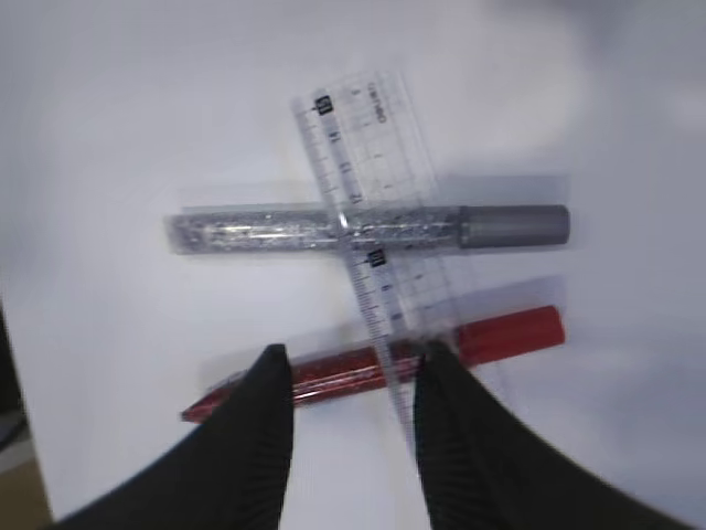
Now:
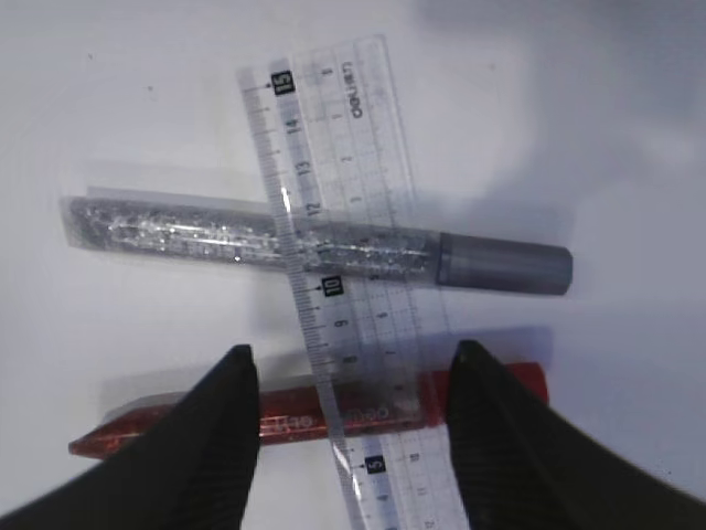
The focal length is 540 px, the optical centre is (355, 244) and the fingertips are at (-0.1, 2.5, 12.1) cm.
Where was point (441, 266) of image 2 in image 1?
[462, 232]
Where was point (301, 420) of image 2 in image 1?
[364, 371]
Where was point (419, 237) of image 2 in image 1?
[442, 212]
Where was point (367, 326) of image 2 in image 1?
[408, 287]
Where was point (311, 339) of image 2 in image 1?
[364, 303]
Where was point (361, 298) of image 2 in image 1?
[401, 265]
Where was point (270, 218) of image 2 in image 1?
[324, 210]
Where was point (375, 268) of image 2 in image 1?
[409, 240]
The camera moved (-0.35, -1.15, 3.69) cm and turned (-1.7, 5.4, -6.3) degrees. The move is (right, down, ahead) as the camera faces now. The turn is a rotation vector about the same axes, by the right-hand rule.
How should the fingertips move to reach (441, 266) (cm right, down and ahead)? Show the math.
In image 1: (462, 232)
Lens distortion: small
Corrected for the turn = (462, 232) rotated by (1.7, -5.4, 6.3) degrees = (412, 225)
Parallax in y = 225 - 266 = -41 px
Pixels from centre = 225 - 244 = -19 px
Depth = (focal length * move down - pixels from centre * move ahead) / parallax = (540 * (-1.15) - (-19) * 3.69) / (-41) = (-621 - (-70.11)) / (-41) = -550.89 / (-41) = 13.4 cm
Right of the camera = (x - centre x) * depth / focal length = (441 - 355) * 13.4 / 540 = 2.1 cm
Down from the camera = (y - centre y) * depth / focal length = (266 - 244) * 13.4 / 540 = 0.5 cm
From the fingertips = (right, down, depth) - fingertips = (2.1, 0.5, 13.4) - (-0.1, 2.5, 12.1) = (2.2, -2.0, 1.3) cm
Between the fingers? no
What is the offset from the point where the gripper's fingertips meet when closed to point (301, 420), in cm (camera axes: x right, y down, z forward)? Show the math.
In image 1: (364, 371)
Lens distortion: small
Corrected for the turn = (364, 371) rotated by (1.7, -5.4, 6.3) degrees = (300, 352)
Parallax in y = 352 - 420 = -68 px
Pixels from centre = 352 - 244 = 108 px
Depth = (focal length * move down - pixels from centre * move ahead) / parallax = (540 * (-1.15) - 108 * 3.69) / (-68) = (-621 - 398.52) / (-68) = -1019.52 / (-68) = 15.0 cm
Right of the camera = (x - centre x) * depth / focal length = (301 - 355) * 15.0 / 540 = -1.5 cm
Down from the camera = (y - centre y) * depth / focal length = (420 - 244) * 15.0 / 540 = 4.9 cm
From the fingertips = (right, down, depth) - fingertips = (-1.5, 4.9, 15.0) - (-0.1, 2.5, 12.1) = (-1.4, 2.4, 2.9) cm
Between the fingers? no
